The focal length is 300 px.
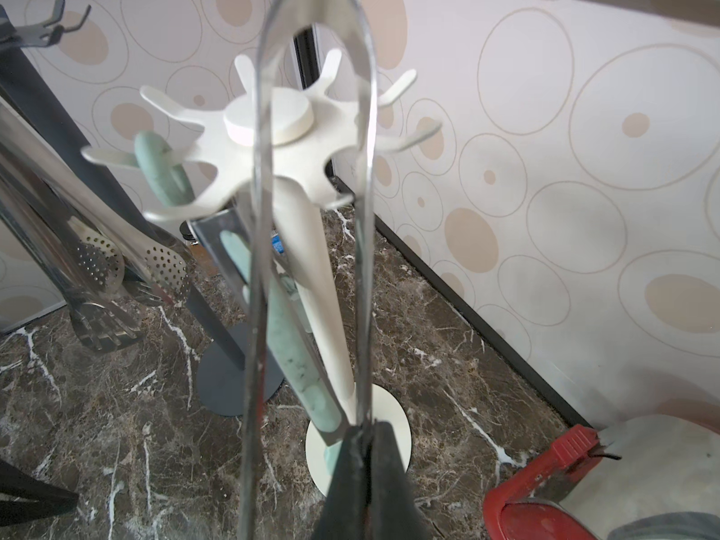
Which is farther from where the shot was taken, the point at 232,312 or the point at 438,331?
the point at 232,312

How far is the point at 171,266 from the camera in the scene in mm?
258

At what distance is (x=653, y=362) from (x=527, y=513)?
0.204 meters

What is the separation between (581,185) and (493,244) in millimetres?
147

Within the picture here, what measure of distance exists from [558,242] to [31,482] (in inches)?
20.71

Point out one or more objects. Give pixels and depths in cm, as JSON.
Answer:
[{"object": "cream rack", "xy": [294, 119], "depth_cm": 9.4}]

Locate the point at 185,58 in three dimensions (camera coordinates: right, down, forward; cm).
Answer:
(-28.8, -32.7, 50.5)

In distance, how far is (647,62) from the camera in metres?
0.214

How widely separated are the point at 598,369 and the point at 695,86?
0.985 ft

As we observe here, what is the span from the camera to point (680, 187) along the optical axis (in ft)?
0.757

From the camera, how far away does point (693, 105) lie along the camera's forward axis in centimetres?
20.5

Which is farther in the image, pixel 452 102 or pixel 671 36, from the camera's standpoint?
pixel 452 102

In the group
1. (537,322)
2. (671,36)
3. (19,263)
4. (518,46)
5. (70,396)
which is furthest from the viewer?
(19,263)

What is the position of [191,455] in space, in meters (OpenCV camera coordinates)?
(-0.221, 0.229, 0.406)

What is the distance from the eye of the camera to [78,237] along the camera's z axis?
0.782 ft

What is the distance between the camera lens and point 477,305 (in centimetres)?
52.0

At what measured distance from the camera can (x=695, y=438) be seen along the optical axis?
227 mm

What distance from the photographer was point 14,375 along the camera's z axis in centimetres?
48.9
